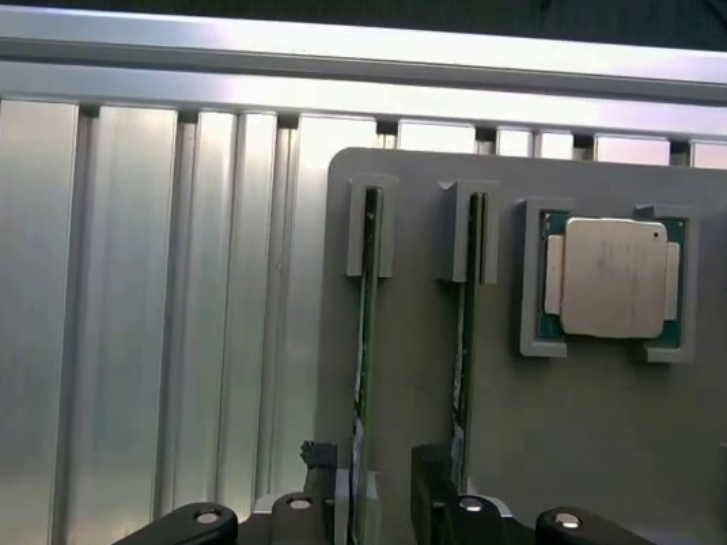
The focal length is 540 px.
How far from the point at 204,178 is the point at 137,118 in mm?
36

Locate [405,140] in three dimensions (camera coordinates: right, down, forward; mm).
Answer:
(17, -53, 214)

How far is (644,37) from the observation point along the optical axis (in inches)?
43.05

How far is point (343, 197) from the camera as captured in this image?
206 millimetres

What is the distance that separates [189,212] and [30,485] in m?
0.12

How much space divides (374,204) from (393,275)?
0.03m

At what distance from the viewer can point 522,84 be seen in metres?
0.22

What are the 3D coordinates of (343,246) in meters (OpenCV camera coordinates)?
(-0.008, -0.010, 0.205)

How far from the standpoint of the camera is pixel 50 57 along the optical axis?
0.21 metres

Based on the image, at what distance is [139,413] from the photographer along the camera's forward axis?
0.690 ft

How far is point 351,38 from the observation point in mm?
214

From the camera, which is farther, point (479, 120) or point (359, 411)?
point (479, 120)

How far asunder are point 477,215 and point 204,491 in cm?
15.0

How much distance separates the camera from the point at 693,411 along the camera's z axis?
0.690ft

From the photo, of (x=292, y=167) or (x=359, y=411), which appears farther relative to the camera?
(x=292, y=167)

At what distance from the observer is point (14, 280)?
207 mm
